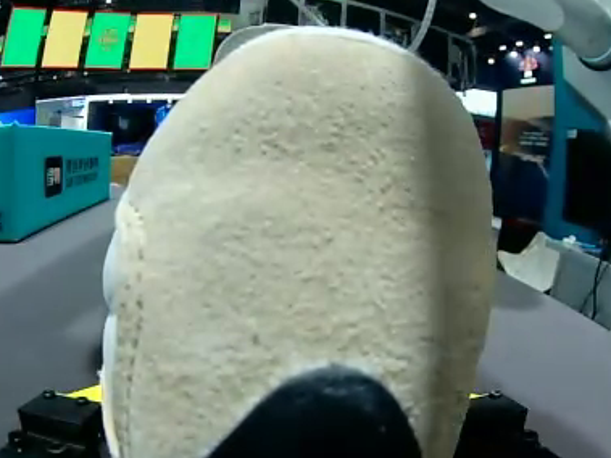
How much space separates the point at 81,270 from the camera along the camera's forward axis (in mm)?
253

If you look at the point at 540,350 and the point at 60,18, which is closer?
the point at 540,350

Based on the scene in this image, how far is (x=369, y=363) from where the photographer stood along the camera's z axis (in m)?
0.048

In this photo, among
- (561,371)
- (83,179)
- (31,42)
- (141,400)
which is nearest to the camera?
(141,400)

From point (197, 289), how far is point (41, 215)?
44.8 centimetres

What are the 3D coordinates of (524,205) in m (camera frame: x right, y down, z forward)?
(2.341, -0.294, 3.100)

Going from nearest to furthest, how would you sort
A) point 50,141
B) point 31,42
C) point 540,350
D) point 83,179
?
point 540,350 < point 50,141 < point 83,179 < point 31,42

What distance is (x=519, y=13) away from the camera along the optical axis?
13.39 inches

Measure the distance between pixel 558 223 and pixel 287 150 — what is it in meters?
2.517

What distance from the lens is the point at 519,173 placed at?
3.151 meters

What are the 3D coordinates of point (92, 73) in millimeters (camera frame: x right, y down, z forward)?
(-2942, -2281, 3778)

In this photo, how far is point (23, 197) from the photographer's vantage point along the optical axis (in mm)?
303

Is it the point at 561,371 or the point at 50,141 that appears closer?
the point at 561,371

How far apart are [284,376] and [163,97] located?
194.61 inches

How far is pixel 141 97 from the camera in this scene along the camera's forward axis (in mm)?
4040

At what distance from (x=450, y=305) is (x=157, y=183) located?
54mm

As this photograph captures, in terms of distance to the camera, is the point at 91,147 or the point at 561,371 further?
the point at 91,147

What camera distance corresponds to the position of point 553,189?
78.39 inches

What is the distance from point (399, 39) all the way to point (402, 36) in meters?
0.046

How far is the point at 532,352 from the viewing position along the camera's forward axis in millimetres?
194

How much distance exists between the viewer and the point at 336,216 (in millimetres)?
52

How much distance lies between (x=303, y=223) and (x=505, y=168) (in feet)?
13.471

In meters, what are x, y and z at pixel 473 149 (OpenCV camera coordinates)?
(0.032, -0.016, 0.059)
